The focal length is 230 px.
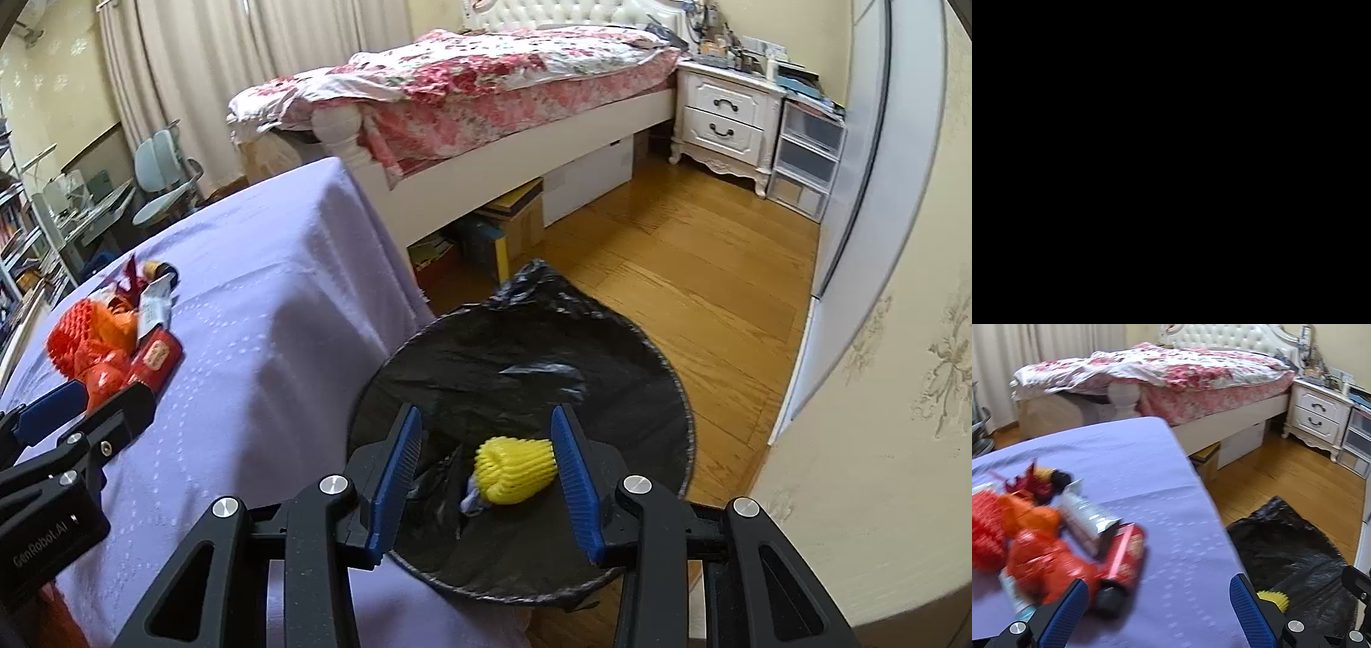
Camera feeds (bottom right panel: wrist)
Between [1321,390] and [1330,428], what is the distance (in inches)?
12.19

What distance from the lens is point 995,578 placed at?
0.15 metres

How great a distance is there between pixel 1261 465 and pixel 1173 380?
951mm

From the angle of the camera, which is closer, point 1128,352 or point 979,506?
point 979,506

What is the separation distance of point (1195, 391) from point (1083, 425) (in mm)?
458

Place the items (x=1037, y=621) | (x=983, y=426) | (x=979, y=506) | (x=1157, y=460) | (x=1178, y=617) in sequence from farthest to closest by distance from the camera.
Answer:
(x=983, y=426)
(x=1157, y=460)
(x=979, y=506)
(x=1178, y=617)
(x=1037, y=621)

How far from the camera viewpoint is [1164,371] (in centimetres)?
73.8

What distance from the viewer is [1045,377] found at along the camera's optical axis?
0.93m

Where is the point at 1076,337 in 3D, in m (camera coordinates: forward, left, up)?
(2.331, 1.146, 1.960)

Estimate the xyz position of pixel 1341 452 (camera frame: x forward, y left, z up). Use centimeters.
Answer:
(153.3, -141.3, 33.7)

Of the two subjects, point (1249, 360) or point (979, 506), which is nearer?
point (979, 506)

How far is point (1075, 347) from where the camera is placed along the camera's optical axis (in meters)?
2.40

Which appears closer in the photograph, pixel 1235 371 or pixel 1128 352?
pixel 1235 371

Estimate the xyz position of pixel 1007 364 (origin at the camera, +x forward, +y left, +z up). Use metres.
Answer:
(1.872, 1.794, 1.482)

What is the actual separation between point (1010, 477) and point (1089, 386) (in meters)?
0.49

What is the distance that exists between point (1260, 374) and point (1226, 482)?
68.5 cm

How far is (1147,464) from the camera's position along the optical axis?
0.924 ft

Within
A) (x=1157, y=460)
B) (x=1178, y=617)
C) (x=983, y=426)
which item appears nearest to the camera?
(x=1178, y=617)

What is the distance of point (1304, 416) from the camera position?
5.331ft

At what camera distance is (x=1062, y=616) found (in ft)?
0.24

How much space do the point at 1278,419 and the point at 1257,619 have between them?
2209 mm

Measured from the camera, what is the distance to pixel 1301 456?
160.9cm

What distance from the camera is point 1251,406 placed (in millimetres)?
1268
